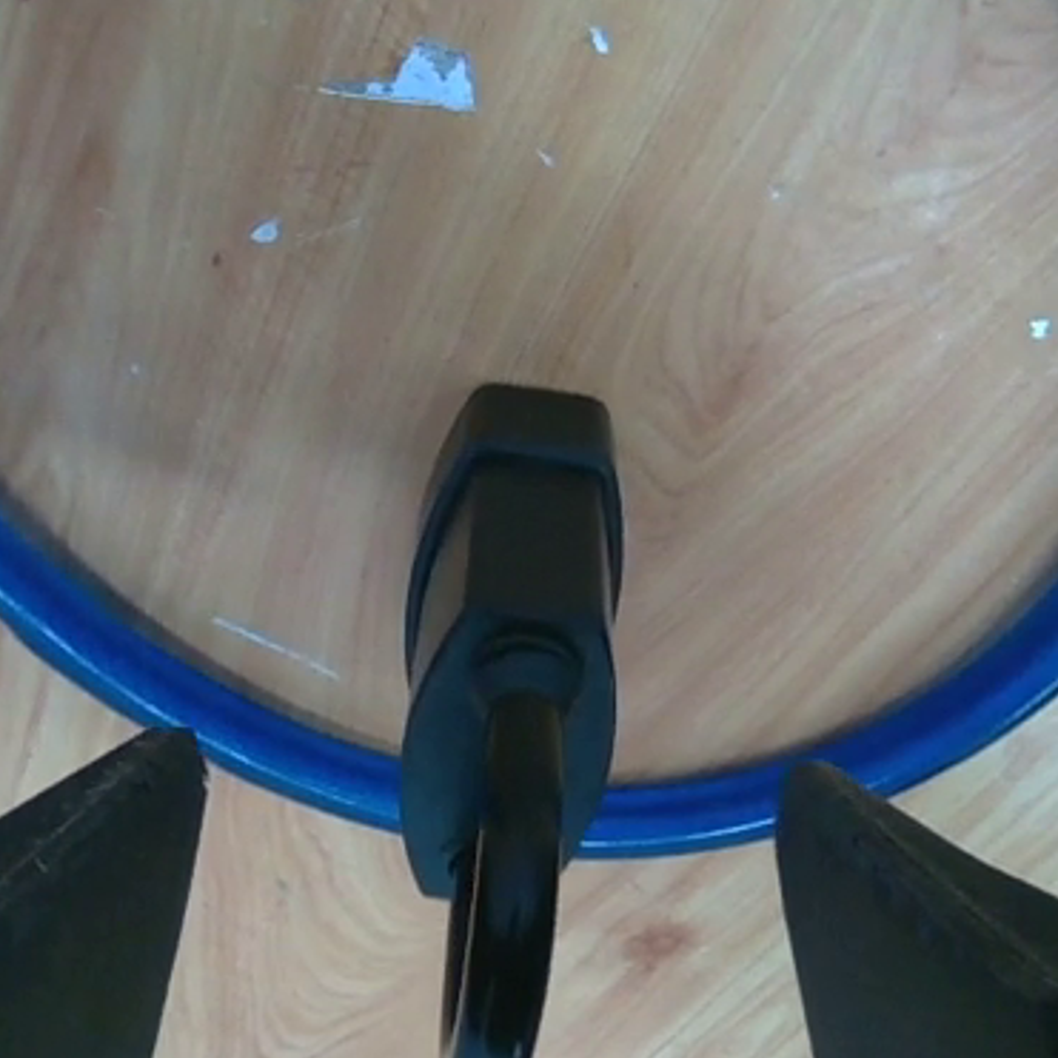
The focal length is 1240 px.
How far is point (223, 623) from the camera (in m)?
0.200
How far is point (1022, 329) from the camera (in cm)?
16.4
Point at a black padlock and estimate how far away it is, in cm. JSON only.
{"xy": [517, 560], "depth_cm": 14.4}
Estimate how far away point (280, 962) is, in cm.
26.0
